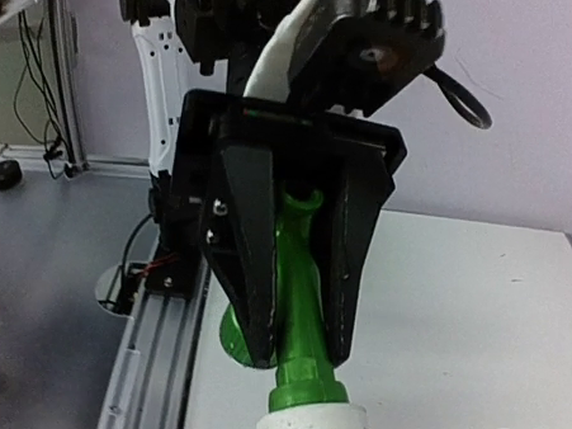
[request] Give the depth of pixel 471,349 relative to the camera. Tell me briefly.
[reply] Looking through the camera, pixel 471,349 is about 56.9cm away.
[request] Determine whether pixel 532,140 is positioned at a distance of less than 100cm from the camera. True or false?
[reply] true
[request] Length of the straight line joining pixel 471,349 and pixel 537,321? Tell me briefly.
[reply] Measured in 3D, the distance from pixel 471,349 to pixel 537,321 is 15.5cm.
[request] Distance from camera to pixel 537,321 minus distance to pixel 445,395: what is it? Tell me briefly.
[reply] Relative to the camera, pixel 537,321 is deeper than pixel 445,395 by 11.0cm.
